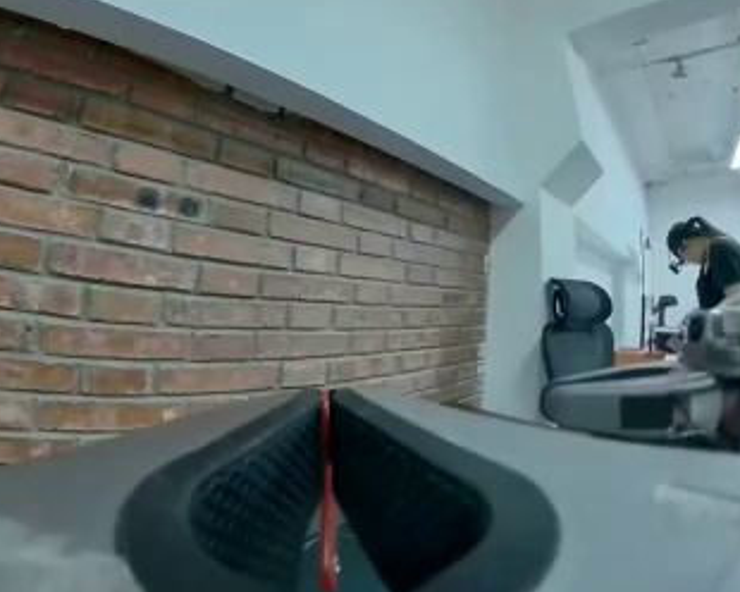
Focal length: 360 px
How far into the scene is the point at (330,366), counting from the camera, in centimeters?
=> 77.9
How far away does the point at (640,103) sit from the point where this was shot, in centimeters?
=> 233.6
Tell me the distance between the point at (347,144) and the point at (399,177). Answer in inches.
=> 7.5
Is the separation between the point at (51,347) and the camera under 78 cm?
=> yes
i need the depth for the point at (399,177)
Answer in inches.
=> 35.2
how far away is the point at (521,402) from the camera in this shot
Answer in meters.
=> 1.166
